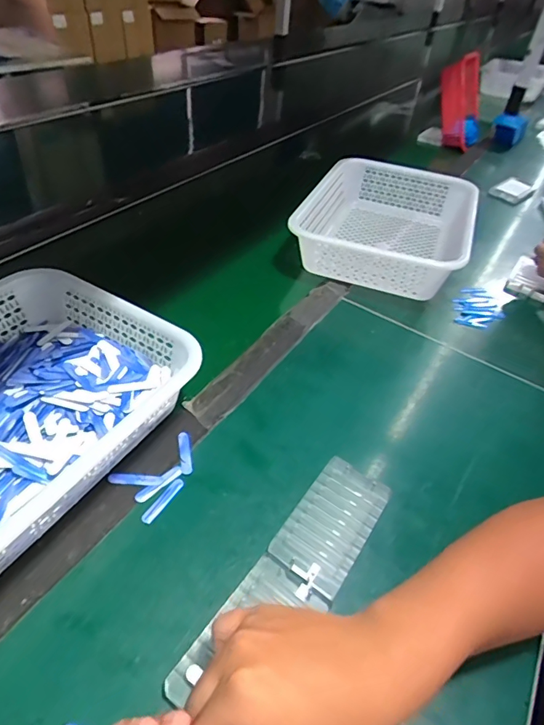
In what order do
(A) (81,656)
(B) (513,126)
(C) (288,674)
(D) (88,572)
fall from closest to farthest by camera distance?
(C) (288,674) < (A) (81,656) < (D) (88,572) < (B) (513,126)

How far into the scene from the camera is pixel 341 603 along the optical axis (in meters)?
0.371

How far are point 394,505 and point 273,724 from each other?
24.9 centimetres

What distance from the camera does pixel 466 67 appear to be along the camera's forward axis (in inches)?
47.80

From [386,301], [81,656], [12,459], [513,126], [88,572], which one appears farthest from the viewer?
[513,126]

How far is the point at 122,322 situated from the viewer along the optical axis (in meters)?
0.514

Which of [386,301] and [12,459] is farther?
[386,301]

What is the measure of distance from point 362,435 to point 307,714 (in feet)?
1.006

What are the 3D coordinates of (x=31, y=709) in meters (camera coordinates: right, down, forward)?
(-0.162, 0.233, 0.305)

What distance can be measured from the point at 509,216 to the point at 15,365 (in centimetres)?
114.4

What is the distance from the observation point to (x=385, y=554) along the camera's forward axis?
1.330 ft

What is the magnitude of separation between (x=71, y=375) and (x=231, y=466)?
19.3cm

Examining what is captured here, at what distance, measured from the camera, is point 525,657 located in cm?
35.3

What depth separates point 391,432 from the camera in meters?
0.517

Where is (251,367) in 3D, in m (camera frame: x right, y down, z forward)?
(-0.025, 0.006, 0.559)

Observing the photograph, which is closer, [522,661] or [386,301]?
[522,661]

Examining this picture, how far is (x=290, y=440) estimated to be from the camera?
49.3cm

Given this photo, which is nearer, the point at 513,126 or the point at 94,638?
the point at 94,638

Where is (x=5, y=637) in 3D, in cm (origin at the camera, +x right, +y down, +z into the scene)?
(-19.7, 20.3, 33.6)

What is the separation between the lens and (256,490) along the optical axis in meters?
0.444

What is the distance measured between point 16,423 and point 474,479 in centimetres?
47.4

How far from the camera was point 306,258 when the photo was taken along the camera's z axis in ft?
2.371

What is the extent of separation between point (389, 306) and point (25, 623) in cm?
59.0
